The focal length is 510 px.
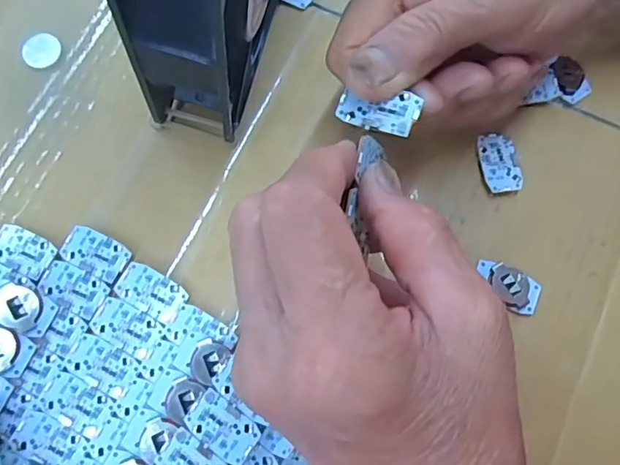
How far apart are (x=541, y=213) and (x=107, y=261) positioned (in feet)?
0.669

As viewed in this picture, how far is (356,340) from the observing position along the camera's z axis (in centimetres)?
11.9

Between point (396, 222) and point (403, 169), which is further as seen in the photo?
point (403, 169)

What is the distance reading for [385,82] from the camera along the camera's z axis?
0.187 m

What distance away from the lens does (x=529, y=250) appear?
0.790ft

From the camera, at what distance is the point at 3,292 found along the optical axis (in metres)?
0.216

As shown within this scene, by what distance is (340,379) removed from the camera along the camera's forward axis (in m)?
0.117

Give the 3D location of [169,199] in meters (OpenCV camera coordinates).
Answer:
(-0.068, -0.016, 0.249)

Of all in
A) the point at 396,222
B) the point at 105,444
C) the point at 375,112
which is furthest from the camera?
the point at 105,444

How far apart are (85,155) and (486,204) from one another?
0.648 feet

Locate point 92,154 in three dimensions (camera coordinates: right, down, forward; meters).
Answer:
(-0.108, -0.039, 0.255)

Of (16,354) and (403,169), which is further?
(403,169)

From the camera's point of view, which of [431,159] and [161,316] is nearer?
[161,316]

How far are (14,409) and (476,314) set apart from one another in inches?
7.50

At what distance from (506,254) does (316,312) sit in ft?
0.489

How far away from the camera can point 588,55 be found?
0.268 meters

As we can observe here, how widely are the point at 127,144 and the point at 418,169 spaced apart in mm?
145

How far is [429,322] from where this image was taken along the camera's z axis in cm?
14.6

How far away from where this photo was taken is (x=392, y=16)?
0.193m

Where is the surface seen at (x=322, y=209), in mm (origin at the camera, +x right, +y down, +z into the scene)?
(3, -6, 135)

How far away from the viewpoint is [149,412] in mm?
211

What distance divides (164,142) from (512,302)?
0.181 m

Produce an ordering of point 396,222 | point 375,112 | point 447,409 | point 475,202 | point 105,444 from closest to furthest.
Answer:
1. point 447,409
2. point 396,222
3. point 375,112
4. point 105,444
5. point 475,202
